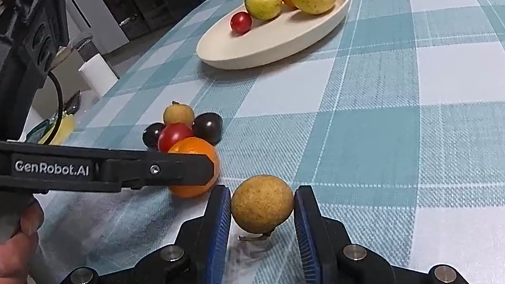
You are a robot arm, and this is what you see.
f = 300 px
> Say the depth of the orange at 193,145. In centimetres, please.
19.1 centimeters
> Set the gripper width for the tan round fruit at 261,202: how wide is it? In centimetres, please.
2.6 centimeters
> So how far away from us is the red tomato at 240,22 in this picture? In centimetres, please.
38.6 centimeters
